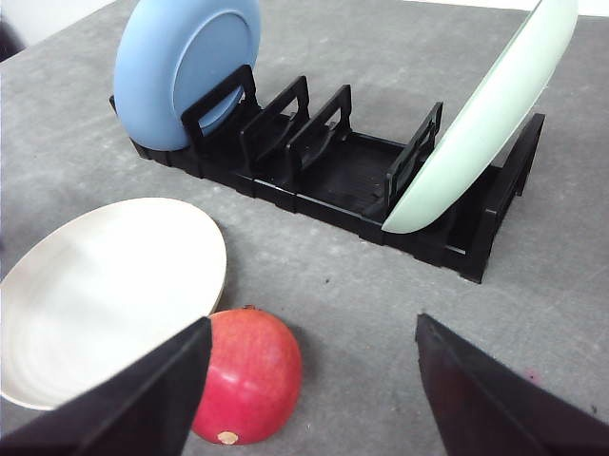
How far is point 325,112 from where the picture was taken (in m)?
0.39

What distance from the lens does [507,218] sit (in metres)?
0.37

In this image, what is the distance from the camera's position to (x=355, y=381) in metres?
0.30

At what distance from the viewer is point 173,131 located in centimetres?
42.2

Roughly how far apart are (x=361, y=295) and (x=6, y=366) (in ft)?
0.93

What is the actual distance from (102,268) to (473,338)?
0.33 metres

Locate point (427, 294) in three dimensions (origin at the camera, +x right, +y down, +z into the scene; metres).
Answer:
(0.089, 0.052, 0.333)

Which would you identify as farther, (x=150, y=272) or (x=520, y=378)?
(x=150, y=272)

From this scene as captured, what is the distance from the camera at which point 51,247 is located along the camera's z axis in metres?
0.40

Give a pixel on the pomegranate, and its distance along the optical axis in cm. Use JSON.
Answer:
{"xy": [249, 375], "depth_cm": 23.9}

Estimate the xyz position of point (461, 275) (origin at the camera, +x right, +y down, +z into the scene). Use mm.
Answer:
(117, 39, 338)

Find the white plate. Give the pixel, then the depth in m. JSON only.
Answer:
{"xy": [106, 295], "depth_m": 0.379}

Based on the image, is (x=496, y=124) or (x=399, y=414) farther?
(x=399, y=414)

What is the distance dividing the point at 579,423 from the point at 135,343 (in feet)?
1.09

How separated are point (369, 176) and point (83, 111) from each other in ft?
1.42

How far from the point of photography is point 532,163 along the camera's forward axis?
1.346 ft

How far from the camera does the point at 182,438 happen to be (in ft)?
0.34

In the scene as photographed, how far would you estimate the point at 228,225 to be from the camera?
0.42 metres
